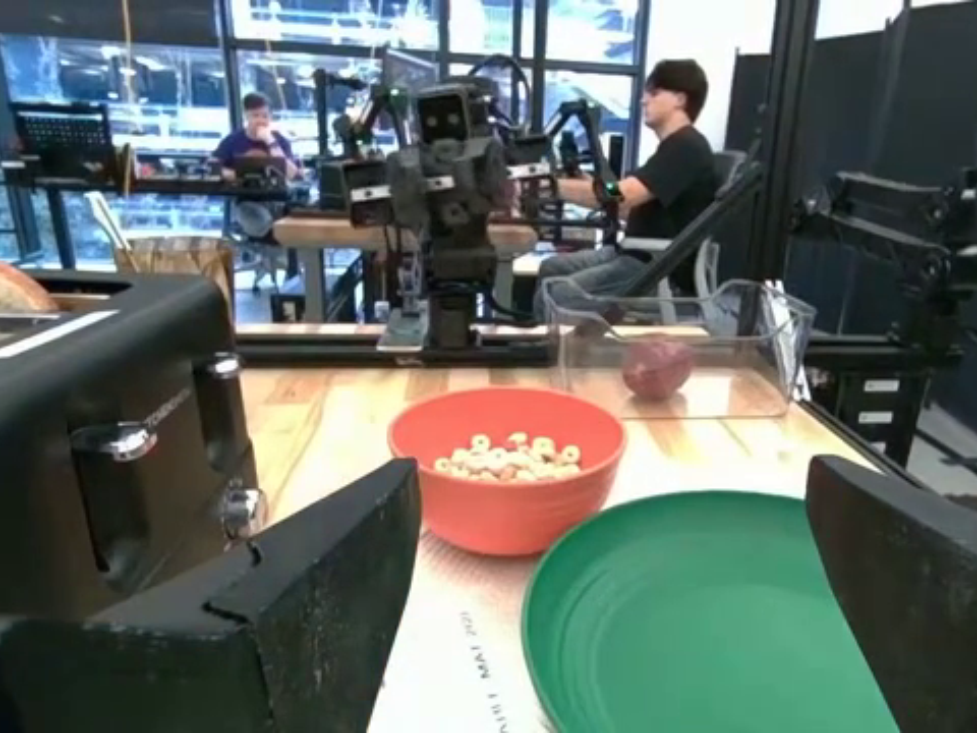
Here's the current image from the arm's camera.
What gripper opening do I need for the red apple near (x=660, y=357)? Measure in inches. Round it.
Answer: Roughly 3 inches
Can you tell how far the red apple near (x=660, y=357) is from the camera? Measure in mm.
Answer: Roughly 645 millimeters
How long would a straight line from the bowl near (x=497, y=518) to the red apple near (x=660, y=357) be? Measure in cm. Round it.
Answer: Roughly 32 centimeters
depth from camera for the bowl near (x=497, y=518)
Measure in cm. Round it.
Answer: Roughly 37 centimeters
